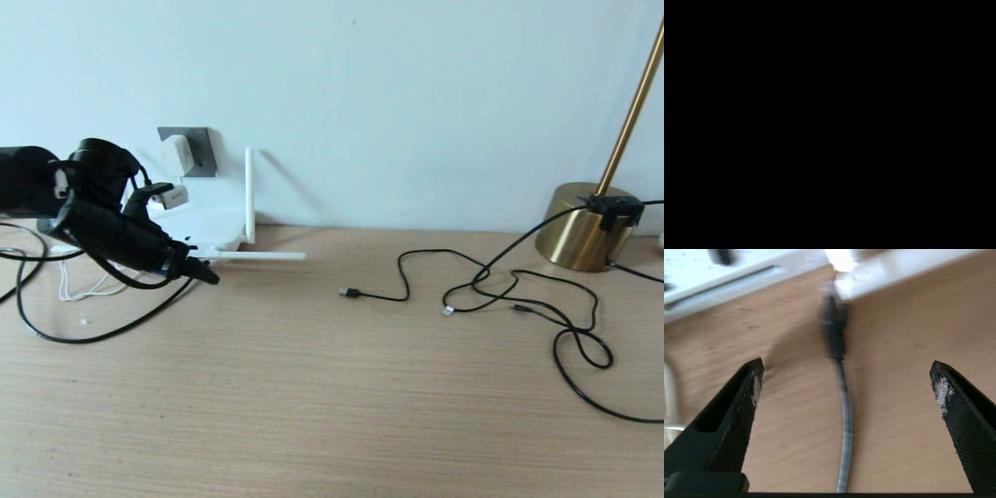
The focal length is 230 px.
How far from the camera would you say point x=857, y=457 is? 5.3 inches
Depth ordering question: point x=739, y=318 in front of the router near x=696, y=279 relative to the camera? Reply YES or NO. NO
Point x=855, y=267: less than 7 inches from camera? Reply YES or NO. YES
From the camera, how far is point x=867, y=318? 5.1 inches
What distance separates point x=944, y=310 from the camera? 5.2 inches
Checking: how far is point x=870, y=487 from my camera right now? 5.4 inches
